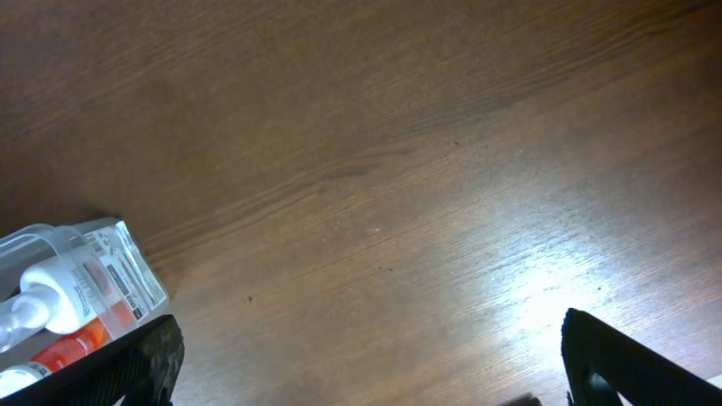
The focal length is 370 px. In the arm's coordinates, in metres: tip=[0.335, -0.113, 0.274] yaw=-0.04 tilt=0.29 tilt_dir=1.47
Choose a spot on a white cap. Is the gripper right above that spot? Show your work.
White cap: at (20, 376)
Going straight down, the gripper lands at: (354, 196)
Error right in the picture ≈ -0.235 m
Error up in the picture ≈ -0.111 m
Picture right, in the arm's axes = (cos(yaw), sin(yaw)) = (cos(-0.04), sin(-0.04)) = (0.999, -0.040)
Picture up, in the arm's axes = (-sin(yaw), cos(yaw)) = (0.040, 0.999)
Move = error right × picture right + error up × picture up = -0.235 × (0.999, -0.040) + (-0.111) × (0.040, 0.999) = (-0.239, -0.101) m
New position = tip + move = (0.335, -0.113) + (-0.239, -0.101) = (0.096, -0.214) m
Distance to move = √((-0.239)² + (-0.101)²) = 0.259 m
Lined up (within 0.02 m)? 0.259 ≥ 0.02, so no
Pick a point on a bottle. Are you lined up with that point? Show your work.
Bottle: at (88, 338)
Going straight down, the gripper lands at: (354, 196)
Error right in the picture ≈ -0.228 m
Error up in the picture ≈ -0.113 m
Picture right, in the arm's axes = (cos(yaw), sin(yaw)) = (cos(-0.04), sin(-0.04)) = (0.999, -0.040)
Picture up, in the arm's axes = (-sin(yaw), cos(yaw)) = (0.040, 0.999)
Move = error right × picture right + error up × picture up = -0.228 × (0.999, -0.040) + (-0.113) × (0.040, 0.999) = (-0.232, -0.104) m
New position = tip + move = (0.335, -0.113) + (-0.232, -0.104) = (0.103, -0.217) m
Distance to move = √((-0.232)² + (-0.104)²) = 0.254 m
Lined up (within 0.02 m)? 0.254 ≥ 0.02, so no
